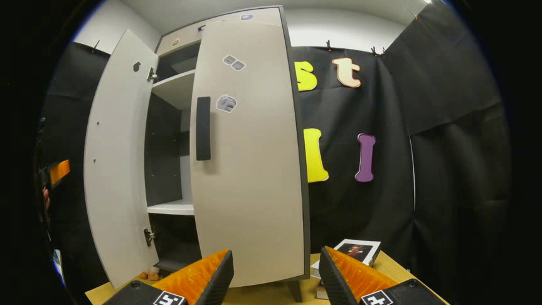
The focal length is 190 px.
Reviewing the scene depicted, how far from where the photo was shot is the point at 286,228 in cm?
34.8

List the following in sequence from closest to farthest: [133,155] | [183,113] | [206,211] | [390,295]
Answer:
[390,295] → [206,211] → [133,155] → [183,113]

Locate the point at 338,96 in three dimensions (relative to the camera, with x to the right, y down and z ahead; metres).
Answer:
(0.344, -0.349, 0.906)

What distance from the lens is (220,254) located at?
0.12 meters

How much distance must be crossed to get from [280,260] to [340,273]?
29.5 centimetres

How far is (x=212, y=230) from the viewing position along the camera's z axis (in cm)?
32.6

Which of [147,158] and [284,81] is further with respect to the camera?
[147,158]

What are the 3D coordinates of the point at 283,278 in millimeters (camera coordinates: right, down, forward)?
(28, 303, 323)

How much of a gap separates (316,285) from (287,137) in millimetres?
490

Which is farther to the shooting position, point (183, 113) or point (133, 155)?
point (183, 113)

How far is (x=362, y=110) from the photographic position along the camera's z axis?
2.955 ft

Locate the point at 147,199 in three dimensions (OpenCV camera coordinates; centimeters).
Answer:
(-44.6, 16.5, 54.9)

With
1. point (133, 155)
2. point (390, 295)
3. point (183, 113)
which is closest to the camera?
point (390, 295)

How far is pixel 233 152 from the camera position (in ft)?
1.20

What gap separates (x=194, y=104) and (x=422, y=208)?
3.693ft

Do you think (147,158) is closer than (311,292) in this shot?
No

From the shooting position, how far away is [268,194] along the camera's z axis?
14.05 inches

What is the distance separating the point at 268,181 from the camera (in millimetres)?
362

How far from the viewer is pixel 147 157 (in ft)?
1.90

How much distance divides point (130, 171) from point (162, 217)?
264 millimetres

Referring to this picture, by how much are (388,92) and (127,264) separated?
4.906 feet

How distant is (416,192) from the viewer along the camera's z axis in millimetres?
782

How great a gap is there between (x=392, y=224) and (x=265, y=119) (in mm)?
936
